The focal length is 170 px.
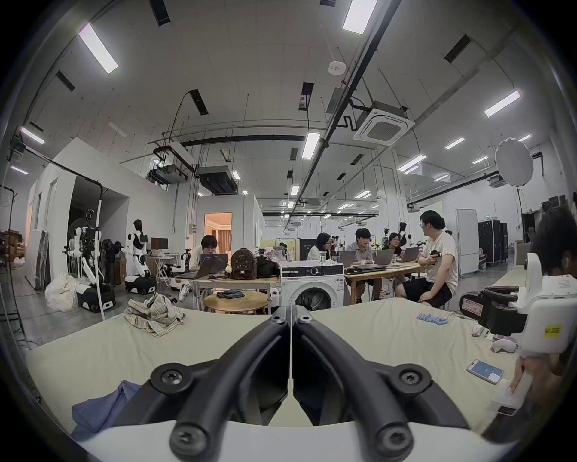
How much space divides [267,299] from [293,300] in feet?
1.074

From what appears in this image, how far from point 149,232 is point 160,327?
5125 mm

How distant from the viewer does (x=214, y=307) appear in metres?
1.479

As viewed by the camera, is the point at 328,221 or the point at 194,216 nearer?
the point at 194,216

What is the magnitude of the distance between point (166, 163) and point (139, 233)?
3093mm

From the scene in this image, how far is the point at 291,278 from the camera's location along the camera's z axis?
57.80 inches

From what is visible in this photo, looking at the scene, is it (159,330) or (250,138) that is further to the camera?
(250,138)

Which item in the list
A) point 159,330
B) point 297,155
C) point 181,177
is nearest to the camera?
point 159,330

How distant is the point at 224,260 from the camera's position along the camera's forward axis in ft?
5.724

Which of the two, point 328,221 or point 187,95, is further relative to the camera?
point 328,221

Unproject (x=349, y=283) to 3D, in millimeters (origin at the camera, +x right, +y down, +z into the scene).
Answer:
(604, 512, 1584)

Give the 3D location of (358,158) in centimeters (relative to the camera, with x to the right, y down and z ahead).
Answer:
(339.0, -353.7, 739.9)

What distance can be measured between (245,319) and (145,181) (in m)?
5.624

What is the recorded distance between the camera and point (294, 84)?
3.551 meters

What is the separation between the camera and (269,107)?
441.3 cm

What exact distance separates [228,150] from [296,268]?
674.7 cm

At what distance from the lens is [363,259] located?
2307 millimetres

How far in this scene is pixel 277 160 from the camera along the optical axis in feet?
24.552

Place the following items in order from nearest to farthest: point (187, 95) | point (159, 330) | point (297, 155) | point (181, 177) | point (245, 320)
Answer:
point (159, 330), point (245, 320), point (187, 95), point (181, 177), point (297, 155)

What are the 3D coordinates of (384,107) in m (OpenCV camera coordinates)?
(1.769, -2.293, 2.295)

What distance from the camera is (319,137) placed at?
342.7 centimetres

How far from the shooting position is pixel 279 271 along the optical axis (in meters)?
1.558

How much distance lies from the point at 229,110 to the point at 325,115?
3104 millimetres
